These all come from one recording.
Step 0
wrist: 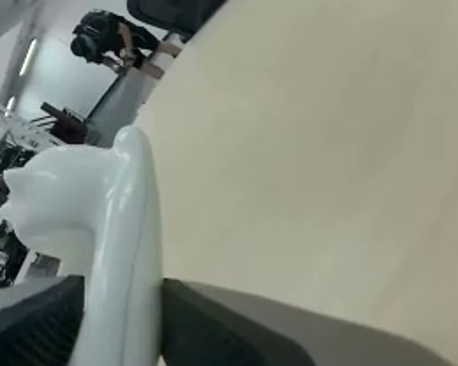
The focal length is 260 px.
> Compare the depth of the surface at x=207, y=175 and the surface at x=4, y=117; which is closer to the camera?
surface at x=207, y=175
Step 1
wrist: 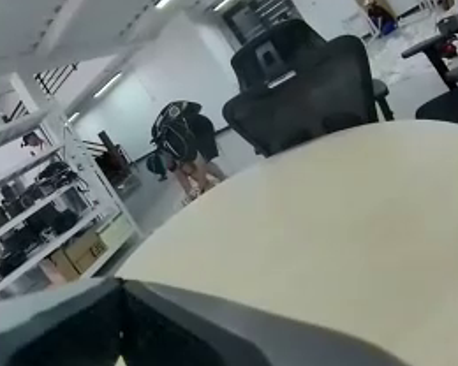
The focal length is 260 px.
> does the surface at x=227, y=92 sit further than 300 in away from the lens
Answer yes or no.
no
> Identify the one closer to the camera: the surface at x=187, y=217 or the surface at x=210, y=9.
surface at x=187, y=217
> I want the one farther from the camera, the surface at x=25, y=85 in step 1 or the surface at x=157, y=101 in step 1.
surface at x=157, y=101 in step 1
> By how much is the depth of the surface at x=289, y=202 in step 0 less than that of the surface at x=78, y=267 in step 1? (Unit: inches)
74.2
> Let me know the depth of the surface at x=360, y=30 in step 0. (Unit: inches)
11.8
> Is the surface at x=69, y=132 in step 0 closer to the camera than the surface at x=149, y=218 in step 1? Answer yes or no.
no
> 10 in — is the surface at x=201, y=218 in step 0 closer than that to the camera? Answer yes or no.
no
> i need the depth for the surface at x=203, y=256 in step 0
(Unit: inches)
12.4
